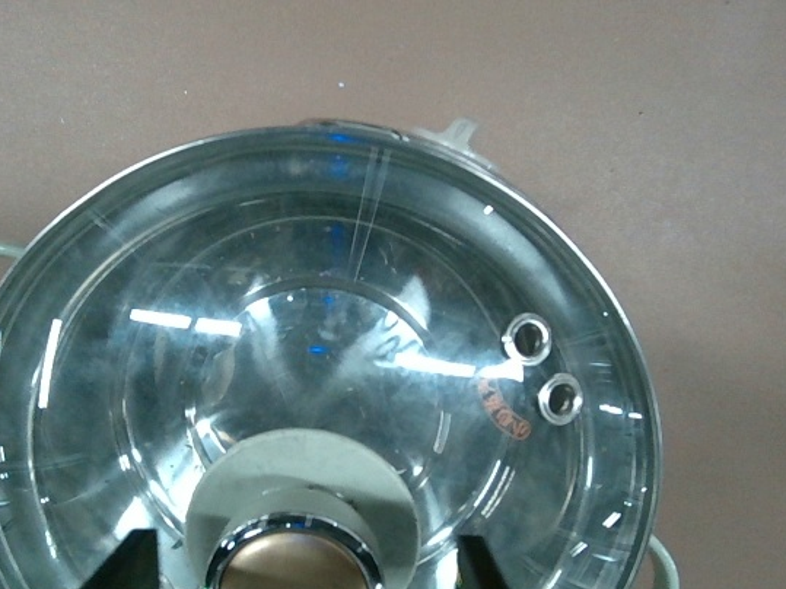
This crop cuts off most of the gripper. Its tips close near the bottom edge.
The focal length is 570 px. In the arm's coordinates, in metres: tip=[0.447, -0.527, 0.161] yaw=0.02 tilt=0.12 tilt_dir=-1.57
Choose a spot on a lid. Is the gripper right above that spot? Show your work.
Lid: pixel (129, 368)
Going straight down, the gripper lands at: (307, 569)
Gap right in the picture ≈ -0.065 m
Gap up in the picture ≈ 0.051 m
Picture right, in the arm's axes = (cos(yaw), sin(yaw)) = (cos(0.02), sin(0.02)) = (1.000, 0.020)
Picture up, in the arm's axes = (-sin(yaw), cos(yaw)) = (-0.020, 1.000)
Move = gap right * picture right + gap up * picture up = -0.065 * (1.000, 0.020) + 0.051 * (-0.020, 1.000) = (-0.066, 0.050) m
Target = tip + move = (0.447, -0.527) + (-0.066, 0.050) = (0.381, -0.477) m
Length of the move = sqrt((-0.066)^2 + 0.050^2) = 0.083 m
Lined up (within 0.02 m)? 0.083 >= 0.02, so no
